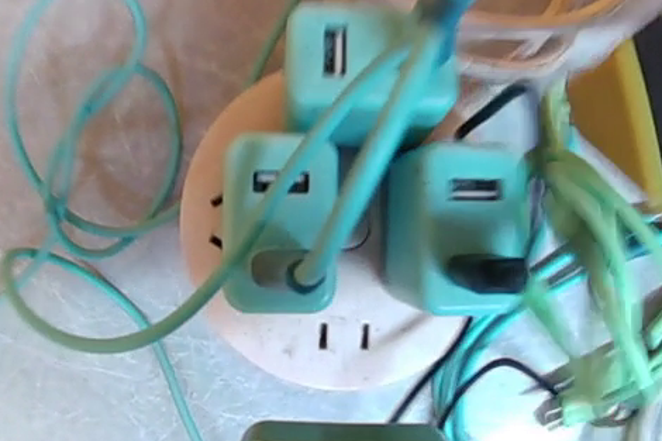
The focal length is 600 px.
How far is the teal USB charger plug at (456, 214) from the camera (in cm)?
13.7
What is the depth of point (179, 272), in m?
0.20
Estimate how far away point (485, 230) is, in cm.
13.4
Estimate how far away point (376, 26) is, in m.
0.13
